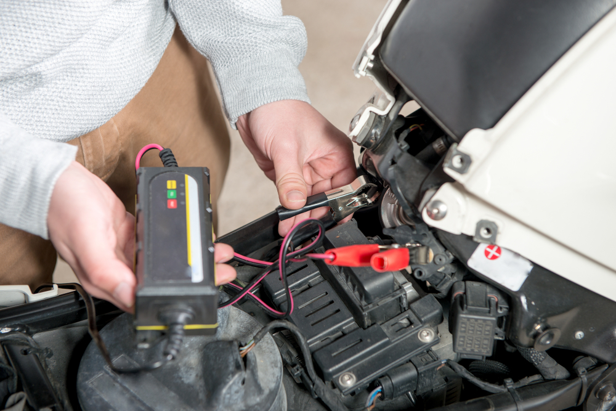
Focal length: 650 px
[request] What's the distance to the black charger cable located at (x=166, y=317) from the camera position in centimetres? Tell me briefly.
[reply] About 57 cm.
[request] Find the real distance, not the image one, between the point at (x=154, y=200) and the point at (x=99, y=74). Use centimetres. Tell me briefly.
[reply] roughly 22 cm
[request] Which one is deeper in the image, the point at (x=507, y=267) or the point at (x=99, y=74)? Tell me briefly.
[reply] The point at (x=99, y=74), by depth.
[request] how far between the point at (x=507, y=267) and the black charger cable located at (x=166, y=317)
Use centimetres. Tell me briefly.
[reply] It's about 32 cm.
